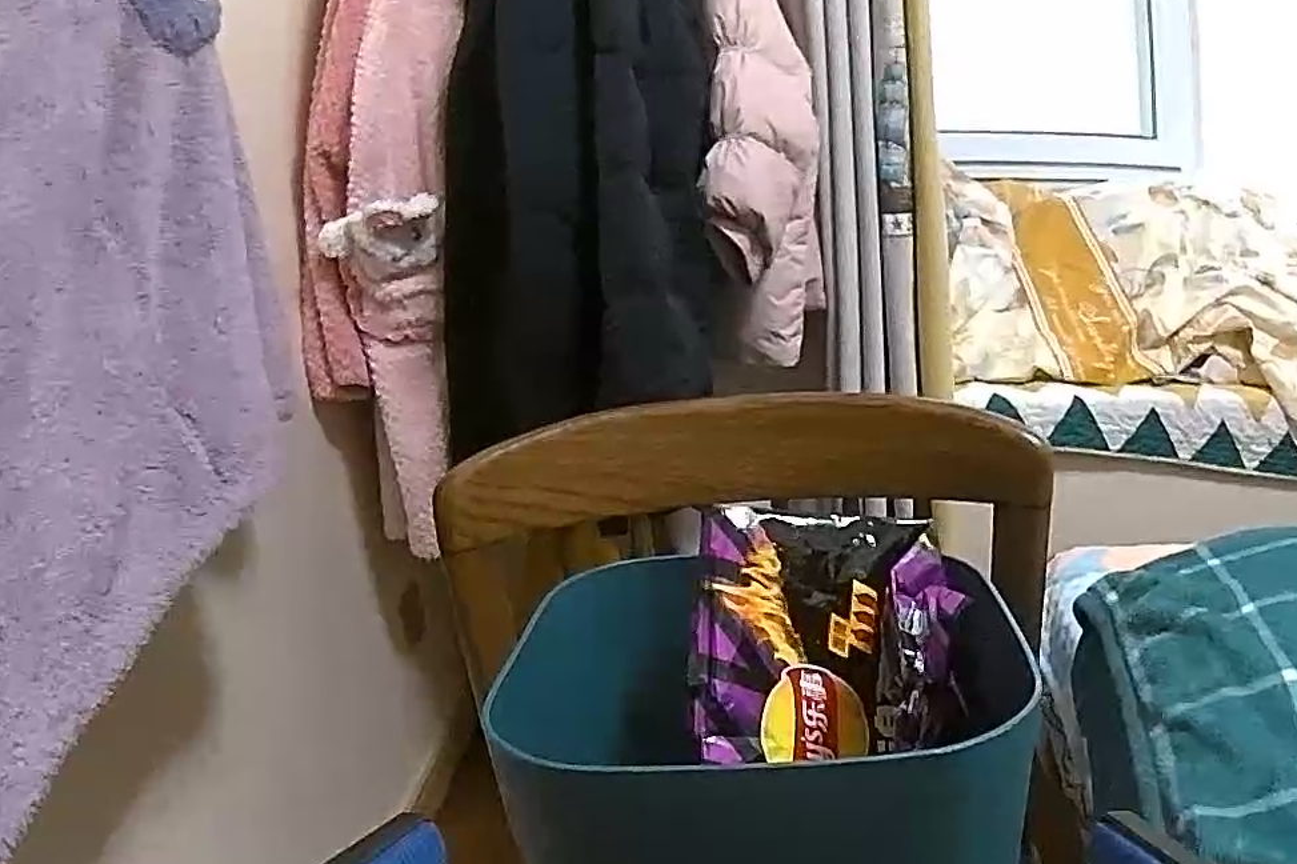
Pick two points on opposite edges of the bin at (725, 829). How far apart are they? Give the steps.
True size ≈ 20.2 cm
Edges: (511, 827), (1021, 833)
Size in the image = √((1021 - 511)² + (833 - 827)²) = 510 px
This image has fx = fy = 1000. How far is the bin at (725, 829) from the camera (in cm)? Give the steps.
Depth = focal length × true size / size in the image = 1000 × 20.2 / 510 = 39.6 cm
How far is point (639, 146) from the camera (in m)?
1.011
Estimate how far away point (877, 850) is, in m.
0.349
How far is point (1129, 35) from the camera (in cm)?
201.7
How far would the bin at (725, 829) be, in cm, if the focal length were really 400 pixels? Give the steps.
Depth = focal length × true size / size in the image = 400 × 20.2 / 510 = 15.8 cm
